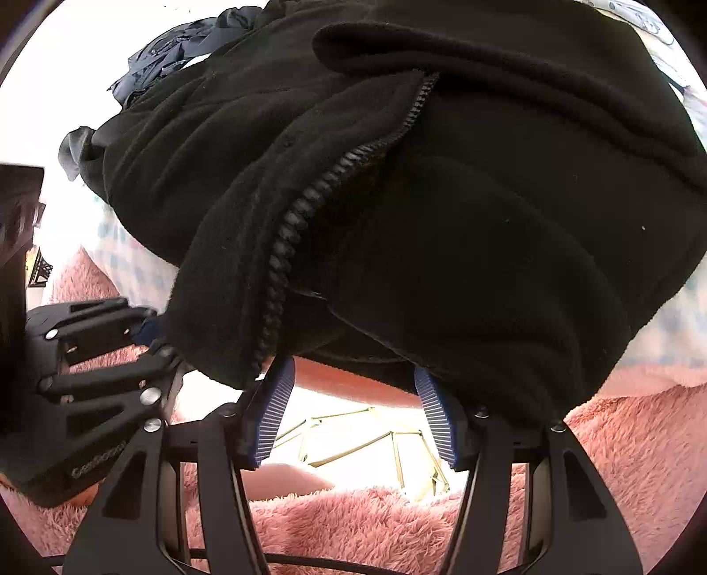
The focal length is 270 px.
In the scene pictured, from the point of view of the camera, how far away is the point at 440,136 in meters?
0.069

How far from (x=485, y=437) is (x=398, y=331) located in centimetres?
4.0

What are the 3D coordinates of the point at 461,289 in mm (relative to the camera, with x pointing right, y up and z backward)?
(28, 1, -66)

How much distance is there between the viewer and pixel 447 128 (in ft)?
0.224

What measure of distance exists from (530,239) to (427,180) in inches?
1.31

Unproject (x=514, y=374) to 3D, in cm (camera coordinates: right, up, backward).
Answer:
(4.8, -2.4, -6.8)

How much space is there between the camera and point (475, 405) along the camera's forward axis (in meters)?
0.076

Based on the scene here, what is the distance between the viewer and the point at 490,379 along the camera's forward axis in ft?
0.231

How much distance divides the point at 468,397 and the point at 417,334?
32mm

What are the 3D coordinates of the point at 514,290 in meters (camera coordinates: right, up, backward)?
(0.044, 0.001, -0.064)

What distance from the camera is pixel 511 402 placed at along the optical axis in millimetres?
68

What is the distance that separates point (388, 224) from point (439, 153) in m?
0.028

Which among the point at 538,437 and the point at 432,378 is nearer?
the point at 538,437

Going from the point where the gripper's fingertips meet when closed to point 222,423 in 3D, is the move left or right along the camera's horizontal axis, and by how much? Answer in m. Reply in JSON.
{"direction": "left", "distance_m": 0.041}

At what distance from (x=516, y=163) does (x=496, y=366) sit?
0.061 metres

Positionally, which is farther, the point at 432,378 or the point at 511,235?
the point at 432,378

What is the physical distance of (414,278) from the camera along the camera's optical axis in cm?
6.9

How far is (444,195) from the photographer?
0.218 feet

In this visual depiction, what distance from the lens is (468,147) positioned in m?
0.067

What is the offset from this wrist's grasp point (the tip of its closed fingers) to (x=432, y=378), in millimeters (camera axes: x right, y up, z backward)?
(27, 7, 39)

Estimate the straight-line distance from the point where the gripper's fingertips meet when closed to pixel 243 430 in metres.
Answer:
0.068

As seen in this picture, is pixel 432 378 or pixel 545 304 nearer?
pixel 545 304

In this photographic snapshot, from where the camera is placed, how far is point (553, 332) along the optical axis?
6.3 centimetres
